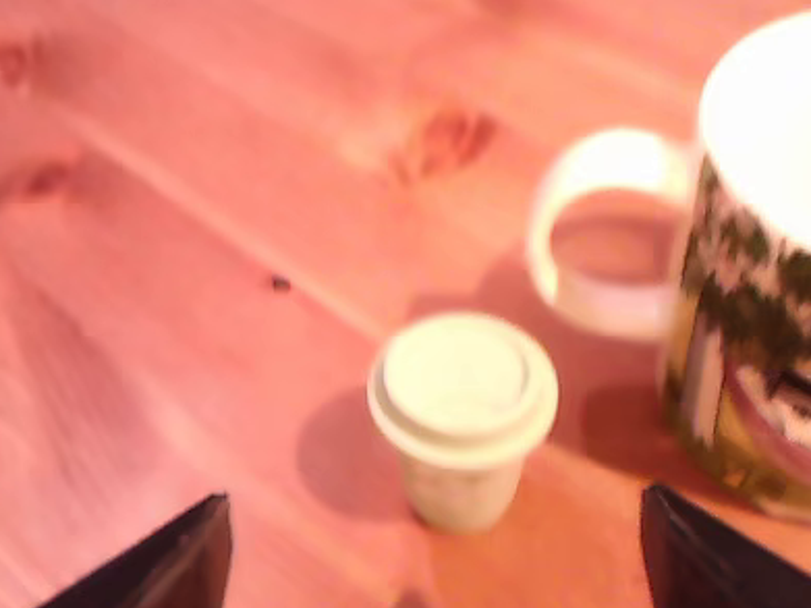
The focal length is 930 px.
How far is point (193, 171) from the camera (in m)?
0.287
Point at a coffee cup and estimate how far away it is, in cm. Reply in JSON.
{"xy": [803, 337], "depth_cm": 16.1}
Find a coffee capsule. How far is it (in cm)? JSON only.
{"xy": [461, 416], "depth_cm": 17.5}
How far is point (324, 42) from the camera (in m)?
0.332
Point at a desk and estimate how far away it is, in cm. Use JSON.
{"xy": [140, 119], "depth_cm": 30.5}
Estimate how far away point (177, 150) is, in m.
0.294
